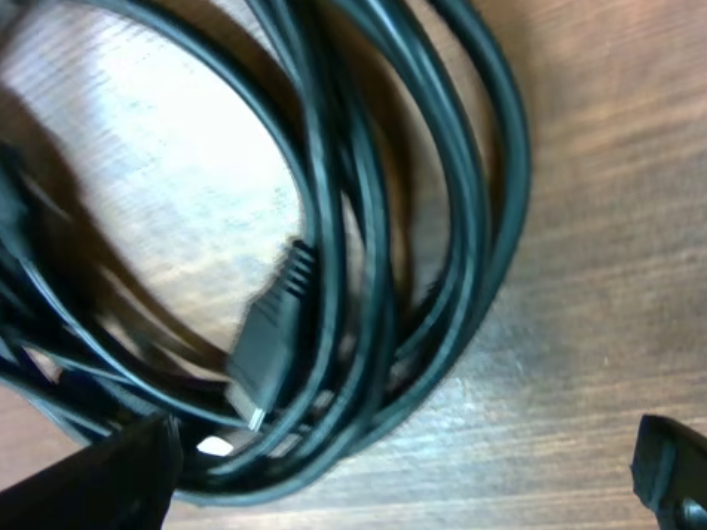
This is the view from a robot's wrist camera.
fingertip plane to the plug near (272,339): 2 cm
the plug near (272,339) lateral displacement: left by 3 cm
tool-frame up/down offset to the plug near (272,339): up by 1 cm
